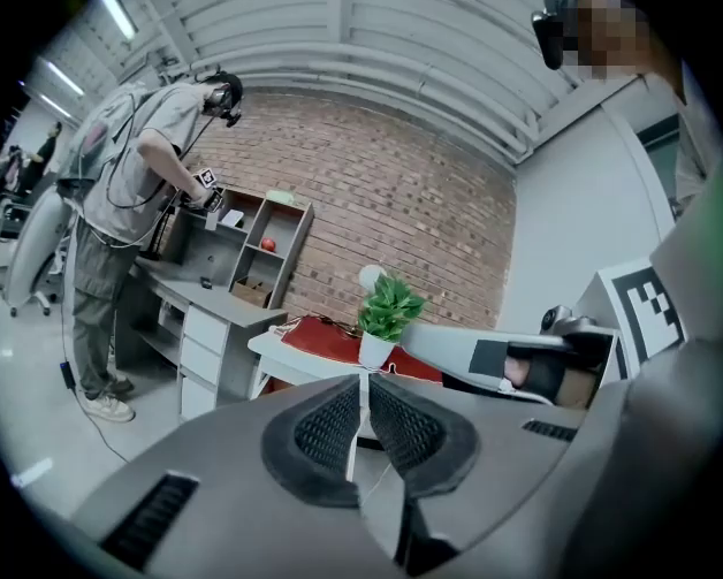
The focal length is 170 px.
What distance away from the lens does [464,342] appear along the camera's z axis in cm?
9.0

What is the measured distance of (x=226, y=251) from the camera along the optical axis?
0.916m

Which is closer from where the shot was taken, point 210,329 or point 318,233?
point 210,329

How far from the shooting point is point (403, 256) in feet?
3.401

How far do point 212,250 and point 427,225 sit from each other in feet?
4.606

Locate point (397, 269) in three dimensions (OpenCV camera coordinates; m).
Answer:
(0.218, -0.118, 1.032)

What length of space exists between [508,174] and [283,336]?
214.0 cm

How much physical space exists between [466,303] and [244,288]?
1337 mm

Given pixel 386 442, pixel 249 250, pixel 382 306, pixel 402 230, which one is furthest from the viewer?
pixel 402 230

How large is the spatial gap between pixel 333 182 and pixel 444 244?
0.831 m

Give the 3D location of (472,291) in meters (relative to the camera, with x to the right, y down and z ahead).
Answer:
(0.766, 0.016, 1.083)

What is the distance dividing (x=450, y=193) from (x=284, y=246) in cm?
118.2

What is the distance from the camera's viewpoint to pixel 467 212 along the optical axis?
1.093 meters

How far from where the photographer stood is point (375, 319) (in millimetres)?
507

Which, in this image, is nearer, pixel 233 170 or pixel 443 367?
pixel 443 367

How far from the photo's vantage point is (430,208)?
1.062 m

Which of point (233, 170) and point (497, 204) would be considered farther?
point (497, 204)

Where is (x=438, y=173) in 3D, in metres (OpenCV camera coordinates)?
(0.561, -0.857, 1.079)

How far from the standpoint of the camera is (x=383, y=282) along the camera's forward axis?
23.13 inches

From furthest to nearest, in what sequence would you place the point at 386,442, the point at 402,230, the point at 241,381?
the point at 402,230 → the point at 241,381 → the point at 386,442

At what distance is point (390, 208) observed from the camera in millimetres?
1035

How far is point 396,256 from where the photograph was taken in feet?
3.388

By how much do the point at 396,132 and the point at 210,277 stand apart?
167.6 cm
